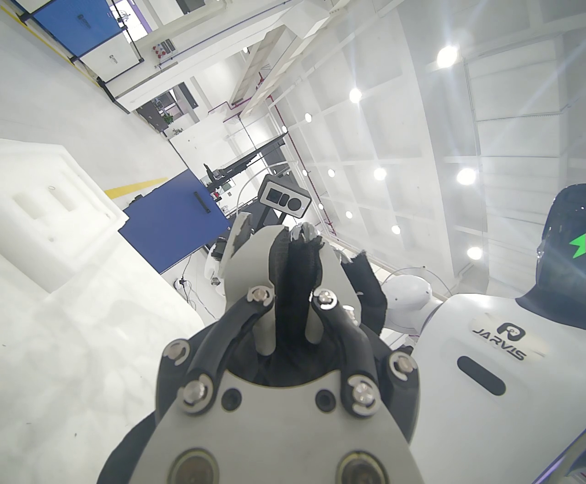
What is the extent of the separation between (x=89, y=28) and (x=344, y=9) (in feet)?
12.147

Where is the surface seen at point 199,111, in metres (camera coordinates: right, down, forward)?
(-2.280, -3.797, 6.039)

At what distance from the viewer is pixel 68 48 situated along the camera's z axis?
2.708m

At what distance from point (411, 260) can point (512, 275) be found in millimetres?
1857

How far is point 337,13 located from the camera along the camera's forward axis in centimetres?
309.9

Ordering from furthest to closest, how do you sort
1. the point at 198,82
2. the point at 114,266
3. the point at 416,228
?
1. the point at 198,82
2. the point at 416,228
3. the point at 114,266

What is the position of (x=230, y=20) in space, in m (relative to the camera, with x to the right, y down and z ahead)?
(-0.869, -3.949, 3.580)

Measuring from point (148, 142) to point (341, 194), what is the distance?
4.793 metres

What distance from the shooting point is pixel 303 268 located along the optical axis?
12.0 cm

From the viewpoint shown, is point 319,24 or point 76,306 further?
point 319,24

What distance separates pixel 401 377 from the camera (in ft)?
0.227

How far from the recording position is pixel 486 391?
11.19 inches

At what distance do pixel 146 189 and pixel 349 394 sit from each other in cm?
351.0

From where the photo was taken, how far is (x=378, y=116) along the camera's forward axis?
3.649 metres

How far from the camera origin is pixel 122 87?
3.713 metres

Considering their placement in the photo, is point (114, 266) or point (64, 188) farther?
point (114, 266)

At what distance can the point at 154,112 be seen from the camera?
17.157 ft

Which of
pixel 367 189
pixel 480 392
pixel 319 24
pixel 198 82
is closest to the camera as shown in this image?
pixel 480 392

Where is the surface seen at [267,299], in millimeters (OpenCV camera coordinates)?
(-5, 22, 90)

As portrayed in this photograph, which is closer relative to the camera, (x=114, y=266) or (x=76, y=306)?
(x=76, y=306)

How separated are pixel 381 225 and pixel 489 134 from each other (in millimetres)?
2842

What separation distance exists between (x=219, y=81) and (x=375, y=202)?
17.803 ft

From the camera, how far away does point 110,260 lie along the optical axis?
43.6 centimetres
